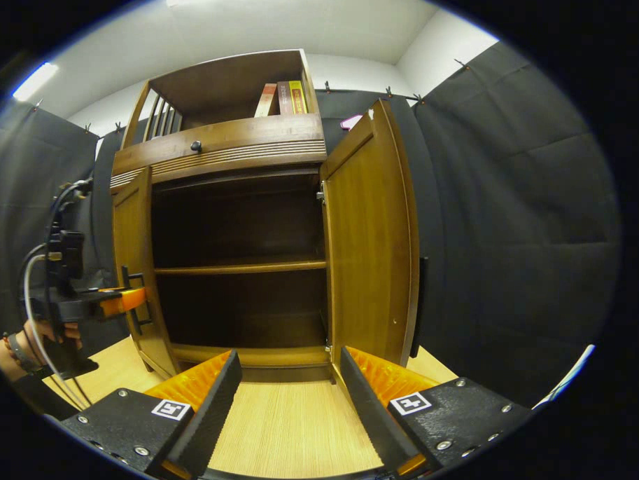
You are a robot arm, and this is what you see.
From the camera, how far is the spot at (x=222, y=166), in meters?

0.457

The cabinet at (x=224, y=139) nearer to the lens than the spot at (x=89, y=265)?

Yes

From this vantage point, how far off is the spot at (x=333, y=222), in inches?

17.3

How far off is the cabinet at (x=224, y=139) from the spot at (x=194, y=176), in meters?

0.126

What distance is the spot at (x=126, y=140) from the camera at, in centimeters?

45.2

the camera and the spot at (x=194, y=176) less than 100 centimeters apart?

Yes

